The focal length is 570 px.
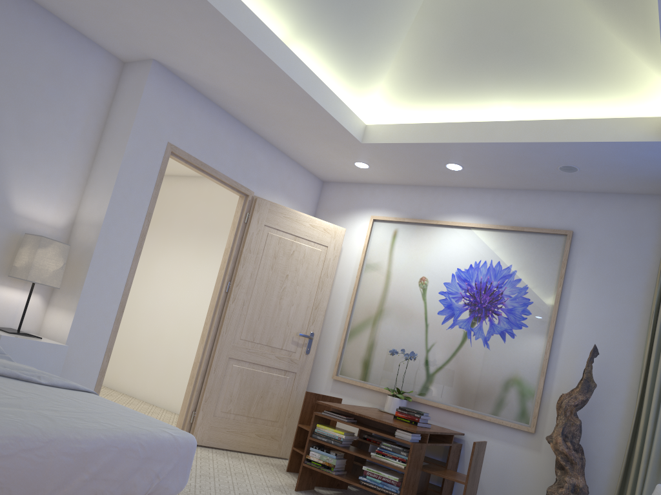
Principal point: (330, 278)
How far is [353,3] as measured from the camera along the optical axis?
11.3ft

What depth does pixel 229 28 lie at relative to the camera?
123 inches

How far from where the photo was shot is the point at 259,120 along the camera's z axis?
14.2ft

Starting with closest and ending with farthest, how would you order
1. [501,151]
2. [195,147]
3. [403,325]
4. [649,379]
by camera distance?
[649,379] < [501,151] < [195,147] < [403,325]

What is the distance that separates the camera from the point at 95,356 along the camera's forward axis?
3643 mm

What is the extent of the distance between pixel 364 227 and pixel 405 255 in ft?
1.67

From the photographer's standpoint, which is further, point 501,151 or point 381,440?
point 381,440

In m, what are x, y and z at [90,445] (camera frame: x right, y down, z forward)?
(-0.73, 0.50, 1.72)

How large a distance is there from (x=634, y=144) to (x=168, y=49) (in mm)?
2844

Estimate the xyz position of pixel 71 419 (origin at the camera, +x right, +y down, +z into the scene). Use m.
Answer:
(-0.82, 0.45, 1.81)

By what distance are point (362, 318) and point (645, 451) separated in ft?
7.46

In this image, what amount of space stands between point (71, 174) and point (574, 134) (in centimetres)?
315

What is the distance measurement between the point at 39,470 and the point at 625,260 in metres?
3.71

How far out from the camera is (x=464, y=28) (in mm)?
3527

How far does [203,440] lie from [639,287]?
3.32m

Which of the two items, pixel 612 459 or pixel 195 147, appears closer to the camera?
pixel 612 459

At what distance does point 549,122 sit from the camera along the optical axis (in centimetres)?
355

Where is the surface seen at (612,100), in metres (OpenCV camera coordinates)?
(1.68, -1.06, 3.41)

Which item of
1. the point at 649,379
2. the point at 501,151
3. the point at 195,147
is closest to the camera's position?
the point at 649,379

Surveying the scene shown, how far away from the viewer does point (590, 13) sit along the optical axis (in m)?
3.13

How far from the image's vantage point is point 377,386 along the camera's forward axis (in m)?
4.63

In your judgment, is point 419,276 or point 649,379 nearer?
point 649,379

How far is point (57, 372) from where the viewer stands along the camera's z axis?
10.9 feet
